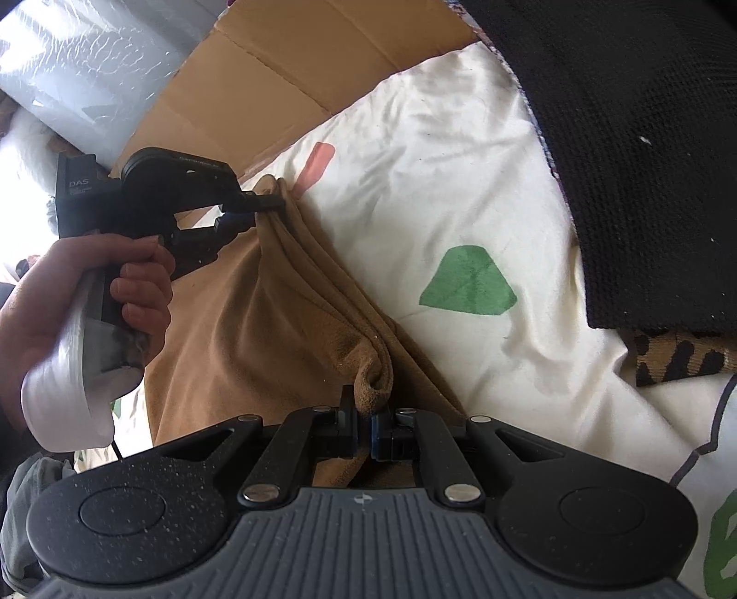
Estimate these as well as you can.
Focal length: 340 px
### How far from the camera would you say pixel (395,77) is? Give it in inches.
approximately 11.7 inches

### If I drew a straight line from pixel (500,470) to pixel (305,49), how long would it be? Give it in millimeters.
approximately 425 millimeters

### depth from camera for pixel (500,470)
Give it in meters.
approximately 0.065 meters

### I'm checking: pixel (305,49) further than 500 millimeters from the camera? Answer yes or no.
no

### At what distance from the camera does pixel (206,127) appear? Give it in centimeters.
approximately 45.1 centimeters

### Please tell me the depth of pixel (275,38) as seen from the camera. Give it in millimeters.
approximately 287 millimeters

